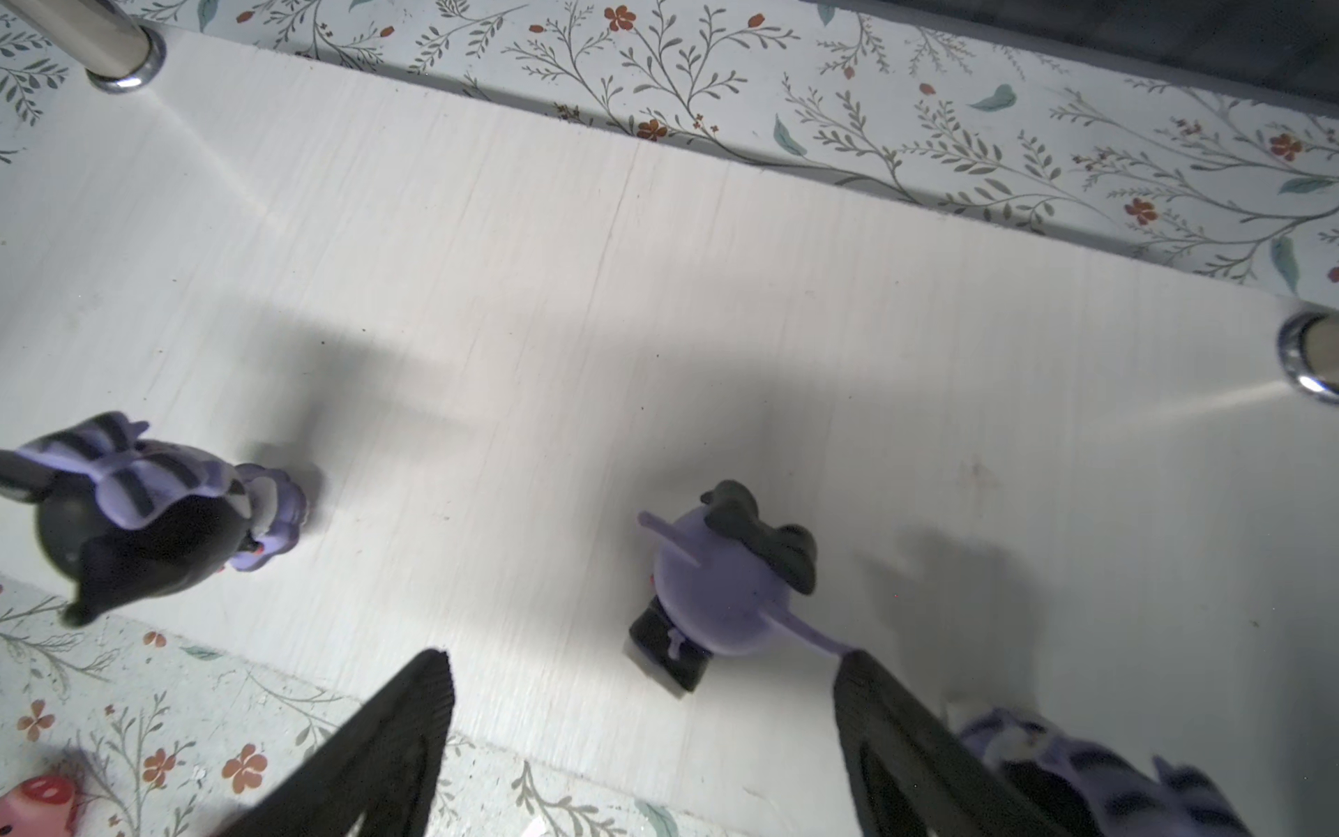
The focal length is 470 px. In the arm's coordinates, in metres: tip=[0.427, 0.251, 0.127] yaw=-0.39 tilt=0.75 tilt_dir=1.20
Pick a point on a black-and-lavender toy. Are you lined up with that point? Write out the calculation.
Black-and-lavender toy: at (723, 580)
Where the gripper would land if lowered straight down: (642, 646)
Gap right in the image ≈ 0.018 m
Gap up in the image ≈ 0.016 m
Image right, in the arm's axes = (cos(yaw), sin(yaw)) = (cos(-0.39), sin(-0.39)) = (0.925, -0.380)
Image up, in the arm's axes = (-sin(yaw), cos(yaw)) = (0.380, 0.925)
Move = gap right × image right + gap up × image up = 0.018 × (0.925, -0.380) + 0.016 × (0.380, 0.925) = (0.023, 0.008) m
Target = tip + move = (0.427, 0.251) + (0.023, 0.008) = (0.450, 0.259) m
Distance to move = √(0.023² + 0.008²) = 0.024 m
Lined up (within 0.02 m)? 0.024 ≥ 0.02, so no
